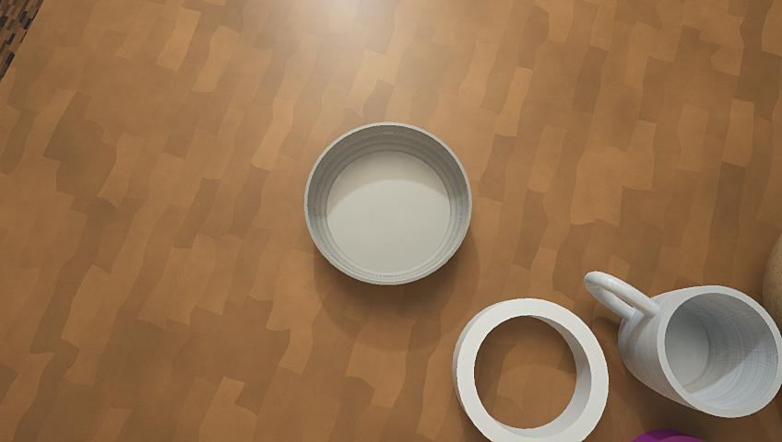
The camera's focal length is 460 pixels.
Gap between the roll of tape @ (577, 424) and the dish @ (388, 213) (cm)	4.2 centimeters
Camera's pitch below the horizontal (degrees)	78 degrees
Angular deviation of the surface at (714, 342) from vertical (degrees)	10 degrees
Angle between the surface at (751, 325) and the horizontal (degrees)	88 degrees
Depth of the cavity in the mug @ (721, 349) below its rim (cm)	5.2 centimeters
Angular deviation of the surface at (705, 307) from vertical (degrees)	7 degrees
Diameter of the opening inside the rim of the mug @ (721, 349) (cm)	6.5 centimeters
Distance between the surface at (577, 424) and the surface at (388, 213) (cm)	18.6 centimeters
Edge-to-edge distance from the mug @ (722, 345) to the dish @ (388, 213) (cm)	8.3 centimeters
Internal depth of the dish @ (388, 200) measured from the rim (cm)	2.7 centimeters
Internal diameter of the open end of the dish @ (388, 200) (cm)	11.0 centimeters
